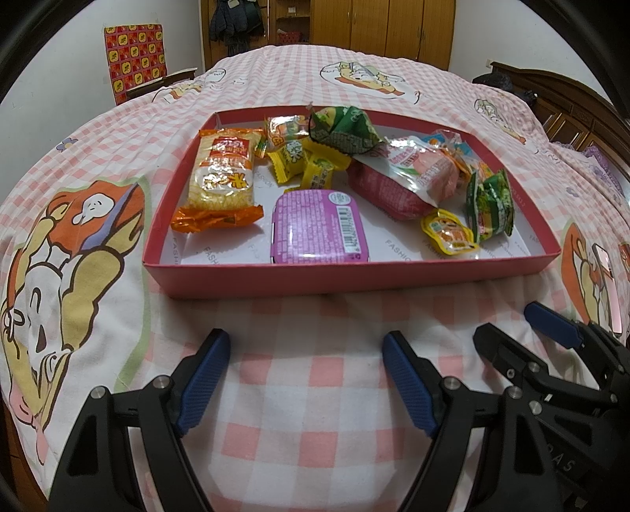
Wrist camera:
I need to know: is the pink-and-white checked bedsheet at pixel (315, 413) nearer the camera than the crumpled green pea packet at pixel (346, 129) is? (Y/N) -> Y
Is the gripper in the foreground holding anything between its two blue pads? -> No, it's empty
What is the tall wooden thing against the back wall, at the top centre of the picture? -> A wardrobe
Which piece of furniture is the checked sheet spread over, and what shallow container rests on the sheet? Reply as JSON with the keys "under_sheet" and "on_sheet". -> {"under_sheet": "bed", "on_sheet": "box"}
